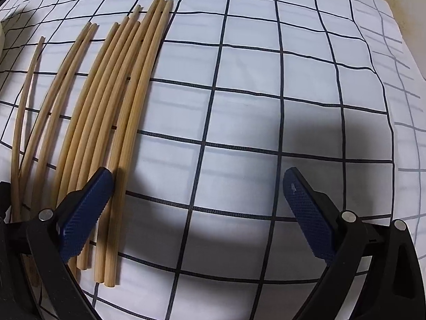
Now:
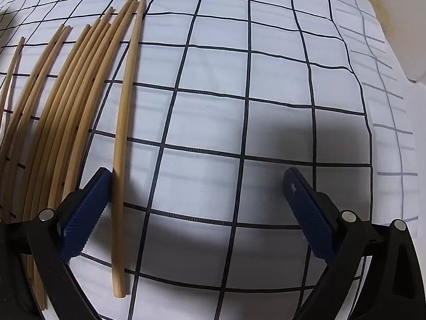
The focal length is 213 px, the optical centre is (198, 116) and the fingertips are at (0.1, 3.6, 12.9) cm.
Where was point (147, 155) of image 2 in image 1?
[189, 154]
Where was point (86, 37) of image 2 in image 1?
[116, 35]
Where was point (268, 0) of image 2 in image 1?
[294, 0]
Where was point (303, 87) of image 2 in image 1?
[332, 86]
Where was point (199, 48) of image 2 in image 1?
[233, 47]
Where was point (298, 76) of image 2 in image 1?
[327, 76]
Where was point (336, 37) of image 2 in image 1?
[359, 37]
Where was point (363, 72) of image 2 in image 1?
[384, 72]
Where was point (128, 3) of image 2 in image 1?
[156, 2]
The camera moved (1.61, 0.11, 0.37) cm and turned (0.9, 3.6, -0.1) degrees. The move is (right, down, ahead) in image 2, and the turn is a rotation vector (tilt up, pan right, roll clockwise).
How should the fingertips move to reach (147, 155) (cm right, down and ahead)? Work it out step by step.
Match in image 1: (189, 154)
Lens distortion: too large to triangulate
Depth by eye ≈ 12.0 cm
Right of the camera ≈ -3.0 cm
Down from the camera ≈ 2.3 cm
Offset = (right, down, depth) - fingertips = (-3.0, 2.3, 12.0) - (0.1, 3.6, 12.9) = (-3.1, -1.3, -0.9) cm
Between the fingers? maybe
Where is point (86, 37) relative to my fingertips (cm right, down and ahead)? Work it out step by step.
Match in image 1: (116, 35)
Lens distortion: too large to triangulate
Depth by eye ≈ 16.0 cm
Right of the camera ≈ -9.9 cm
Down from the camera ≈ -7.0 cm
Offset = (right, down, depth) - fingertips = (-9.9, -7.0, 16.0) - (0.1, 3.6, 12.9) = (-10.0, -10.6, 3.1) cm
Between the fingers? no
